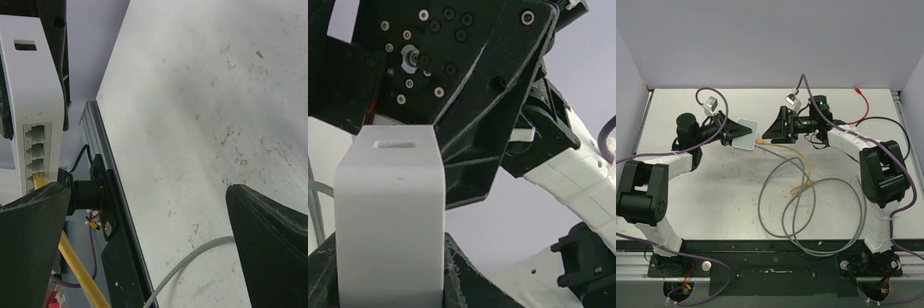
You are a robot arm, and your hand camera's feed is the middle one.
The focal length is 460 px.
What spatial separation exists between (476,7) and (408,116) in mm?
71

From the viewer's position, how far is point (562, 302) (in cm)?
51.5

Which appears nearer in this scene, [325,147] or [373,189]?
[373,189]

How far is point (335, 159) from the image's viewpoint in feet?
2.28

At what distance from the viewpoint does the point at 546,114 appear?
349 millimetres

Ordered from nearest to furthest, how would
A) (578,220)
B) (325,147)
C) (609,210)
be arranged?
1. (609,210)
2. (325,147)
3. (578,220)

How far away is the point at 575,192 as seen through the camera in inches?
16.00

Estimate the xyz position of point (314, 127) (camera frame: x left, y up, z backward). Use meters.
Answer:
(0.207, 0.037, -0.630)

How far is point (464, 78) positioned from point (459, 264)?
0.397 feet

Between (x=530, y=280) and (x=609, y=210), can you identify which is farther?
(x=530, y=280)

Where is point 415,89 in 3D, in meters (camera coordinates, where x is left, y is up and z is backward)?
(0.026, 0.036, -0.259)

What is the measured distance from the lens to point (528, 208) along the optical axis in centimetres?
90.8

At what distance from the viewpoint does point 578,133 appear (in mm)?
392

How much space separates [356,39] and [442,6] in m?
0.06

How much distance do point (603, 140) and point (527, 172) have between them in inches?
3.21

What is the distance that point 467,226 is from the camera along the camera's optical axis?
3.018 ft

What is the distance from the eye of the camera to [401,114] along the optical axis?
0.27m

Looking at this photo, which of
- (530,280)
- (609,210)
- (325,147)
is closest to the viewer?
(609,210)

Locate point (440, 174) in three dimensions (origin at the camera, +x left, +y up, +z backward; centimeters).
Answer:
(0.5, -0.4, -9.3)

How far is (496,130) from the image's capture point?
236mm

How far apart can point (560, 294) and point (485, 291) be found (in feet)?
1.49

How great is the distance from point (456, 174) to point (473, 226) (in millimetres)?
698

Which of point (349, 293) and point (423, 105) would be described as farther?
point (423, 105)
